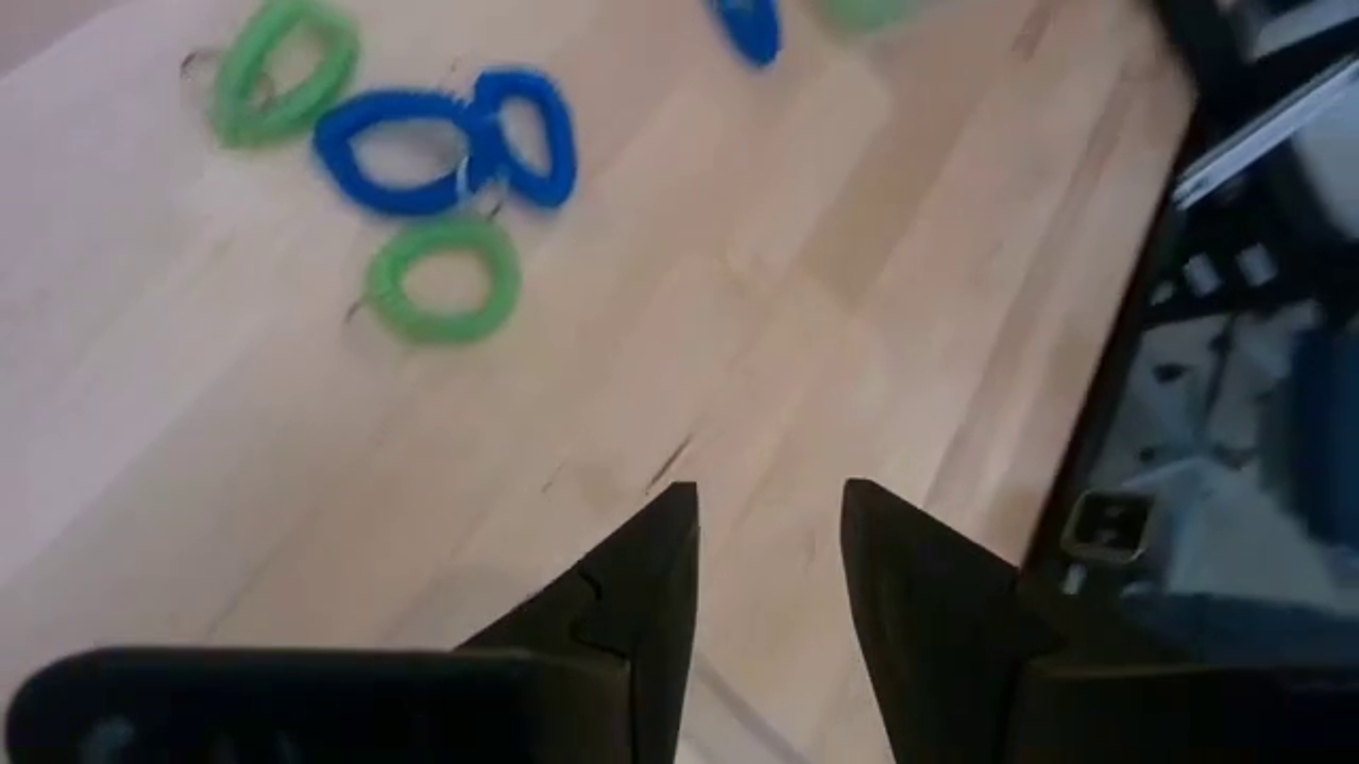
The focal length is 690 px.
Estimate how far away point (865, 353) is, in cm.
35.9
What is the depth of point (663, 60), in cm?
31.0
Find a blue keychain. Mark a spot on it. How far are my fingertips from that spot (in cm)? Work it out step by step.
Where the fingertips would meet: at (749, 510), depth ≈ 11.0 cm
Blue keychain: at (374, 107), depth ≈ 23.6 cm
Ahead = object depth − fingertip depth = 23.6 − 11.0 = 12.6 cm
Right of the fingertips ≈ -11.7 cm
Down from the fingertips ≈ -11.7 cm
Straight-line distance = √(ahead² + right² + down²) = √(12.6² + (-11.7)² + (-11.7)²) = 20.8 cm
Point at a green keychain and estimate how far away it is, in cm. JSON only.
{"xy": [247, 124], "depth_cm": 21.9}
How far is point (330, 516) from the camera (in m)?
0.226
